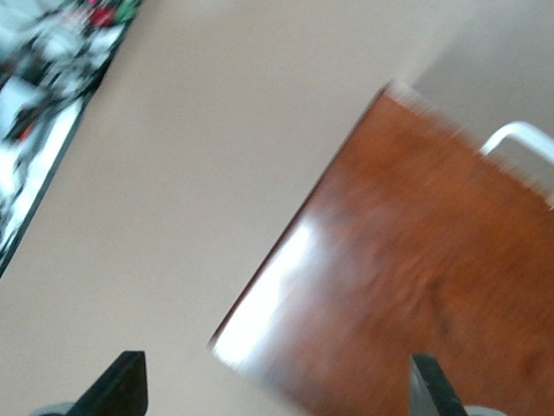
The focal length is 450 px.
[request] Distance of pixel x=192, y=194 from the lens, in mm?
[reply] Around 611mm.
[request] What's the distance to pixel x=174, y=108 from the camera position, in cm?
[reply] Roughly 60.0cm.
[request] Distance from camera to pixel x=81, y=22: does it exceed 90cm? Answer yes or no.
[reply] no
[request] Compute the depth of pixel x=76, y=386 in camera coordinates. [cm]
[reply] Maybe 71.8cm.
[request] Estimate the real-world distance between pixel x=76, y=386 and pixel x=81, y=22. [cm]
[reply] 53.8cm
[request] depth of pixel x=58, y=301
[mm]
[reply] Its depth is about 704mm.
